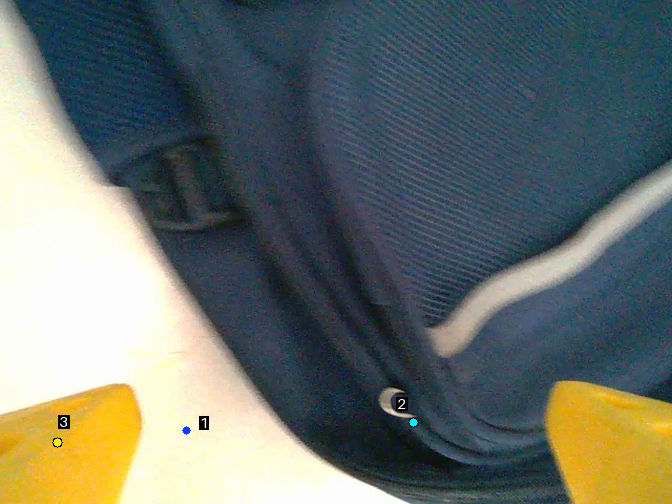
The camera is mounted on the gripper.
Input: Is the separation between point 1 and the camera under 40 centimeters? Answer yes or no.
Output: Yes
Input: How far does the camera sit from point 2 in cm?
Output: Approximately 14.5 centimeters.
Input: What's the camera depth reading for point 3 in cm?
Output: 6.9 centimeters, roughly.
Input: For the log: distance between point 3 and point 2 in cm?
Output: Approximately 11.0 centimeters.
